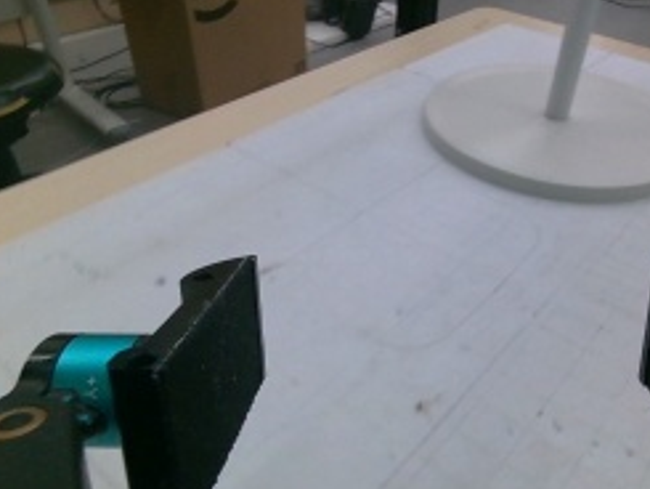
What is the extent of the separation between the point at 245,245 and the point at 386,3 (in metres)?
2.623

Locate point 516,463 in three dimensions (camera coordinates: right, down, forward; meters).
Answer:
(0.077, 0.088, 0.221)

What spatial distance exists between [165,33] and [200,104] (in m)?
0.213

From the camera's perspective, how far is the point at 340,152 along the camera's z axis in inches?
16.51

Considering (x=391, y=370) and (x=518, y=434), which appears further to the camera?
(x=391, y=370)

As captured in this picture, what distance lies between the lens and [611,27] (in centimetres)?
261.3

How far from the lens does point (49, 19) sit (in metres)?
1.760

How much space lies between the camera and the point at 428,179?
38.9 cm

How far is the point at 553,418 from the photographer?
23.6 cm

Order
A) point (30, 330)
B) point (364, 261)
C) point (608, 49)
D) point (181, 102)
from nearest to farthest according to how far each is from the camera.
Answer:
point (30, 330) < point (364, 261) < point (608, 49) < point (181, 102)

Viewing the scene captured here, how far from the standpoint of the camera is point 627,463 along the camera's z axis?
217 mm

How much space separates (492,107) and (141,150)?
0.892 feet

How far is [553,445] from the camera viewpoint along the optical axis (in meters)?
0.227

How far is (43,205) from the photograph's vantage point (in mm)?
374

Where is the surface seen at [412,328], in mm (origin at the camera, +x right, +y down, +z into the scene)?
(44, 42, 282)

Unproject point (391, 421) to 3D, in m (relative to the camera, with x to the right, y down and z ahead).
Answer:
(0.029, 0.075, 0.241)

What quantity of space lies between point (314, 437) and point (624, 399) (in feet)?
0.456

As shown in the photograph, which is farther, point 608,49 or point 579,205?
point 608,49

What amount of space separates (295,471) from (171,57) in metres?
1.723

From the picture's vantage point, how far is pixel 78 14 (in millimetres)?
2514

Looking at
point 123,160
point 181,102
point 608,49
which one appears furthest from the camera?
point 181,102

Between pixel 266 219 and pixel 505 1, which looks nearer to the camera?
pixel 266 219

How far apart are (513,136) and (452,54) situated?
0.193 meters
